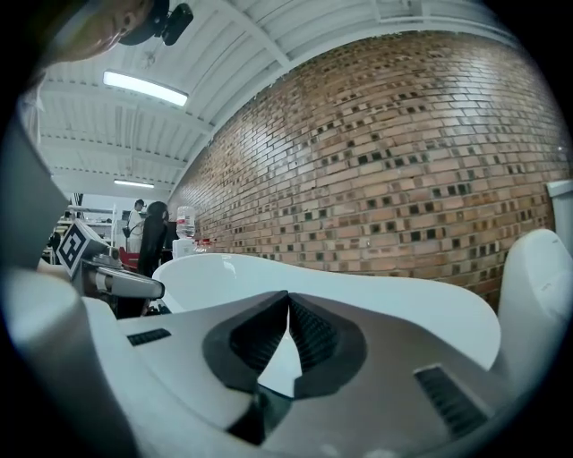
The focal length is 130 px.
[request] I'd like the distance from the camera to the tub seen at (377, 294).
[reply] 0.49 metres
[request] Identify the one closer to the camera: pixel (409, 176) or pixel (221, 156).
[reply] Pixel (409, 176)
